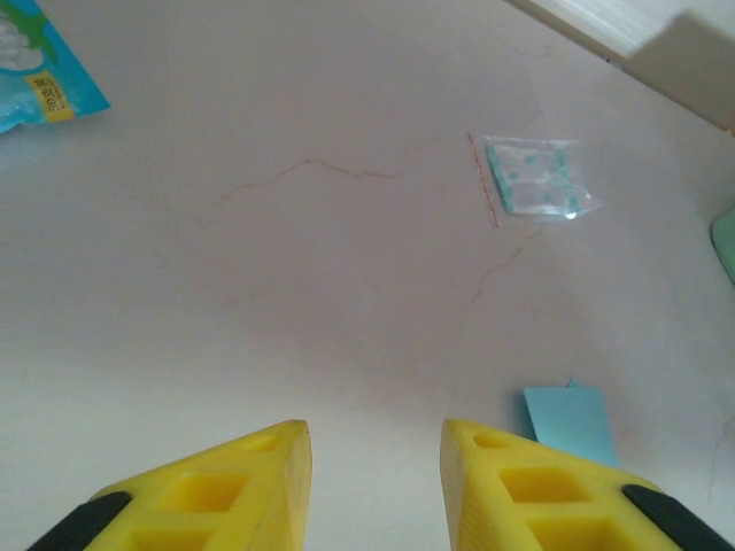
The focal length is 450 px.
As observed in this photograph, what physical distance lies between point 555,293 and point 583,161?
167 millimetres

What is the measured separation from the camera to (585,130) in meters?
0.48

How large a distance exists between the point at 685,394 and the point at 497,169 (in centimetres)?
26.6

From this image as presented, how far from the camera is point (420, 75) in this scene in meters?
0.39

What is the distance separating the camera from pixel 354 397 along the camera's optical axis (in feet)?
0.89

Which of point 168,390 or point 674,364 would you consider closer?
point 168,390

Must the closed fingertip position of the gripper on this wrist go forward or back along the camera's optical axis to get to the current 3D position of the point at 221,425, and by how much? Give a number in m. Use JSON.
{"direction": "forward", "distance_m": 0.141}

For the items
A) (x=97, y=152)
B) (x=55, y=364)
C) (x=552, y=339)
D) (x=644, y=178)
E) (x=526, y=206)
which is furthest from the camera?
(x=644, y=178)

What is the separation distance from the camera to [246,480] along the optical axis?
6.9 centimetres

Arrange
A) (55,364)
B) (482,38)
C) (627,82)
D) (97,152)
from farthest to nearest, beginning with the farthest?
(627,82) > (482,38) > (97,152) > (55,364)

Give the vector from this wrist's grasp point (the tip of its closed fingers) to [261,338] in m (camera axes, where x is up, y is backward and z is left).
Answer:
(-0.001, -0.165, 0.063)

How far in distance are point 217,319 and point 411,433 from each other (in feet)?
0.44

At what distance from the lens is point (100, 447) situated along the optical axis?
0.21m

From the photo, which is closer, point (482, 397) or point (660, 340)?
point (482, 397)

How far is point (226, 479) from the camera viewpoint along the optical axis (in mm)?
71

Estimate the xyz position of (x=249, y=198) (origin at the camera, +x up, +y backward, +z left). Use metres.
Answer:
(0.048, -0.284, 0.074)

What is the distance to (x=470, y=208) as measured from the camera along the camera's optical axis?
0.36 metres

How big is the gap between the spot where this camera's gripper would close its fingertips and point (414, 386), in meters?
0.20

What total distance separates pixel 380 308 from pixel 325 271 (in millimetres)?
44

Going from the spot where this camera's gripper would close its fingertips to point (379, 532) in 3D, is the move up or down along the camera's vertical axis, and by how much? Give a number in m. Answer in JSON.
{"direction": "down", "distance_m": 0.109}

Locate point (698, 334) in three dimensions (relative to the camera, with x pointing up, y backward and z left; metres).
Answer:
(-0.059, -0.444, -0.329)

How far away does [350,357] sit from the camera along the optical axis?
0.910ft

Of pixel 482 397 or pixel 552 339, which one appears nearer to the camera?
pixel 482 397

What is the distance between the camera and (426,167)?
0.36m

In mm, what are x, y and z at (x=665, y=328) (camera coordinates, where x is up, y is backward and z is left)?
(-51, -424, -282)

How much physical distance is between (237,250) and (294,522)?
20.9 centimetres

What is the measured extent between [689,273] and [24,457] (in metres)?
0.57
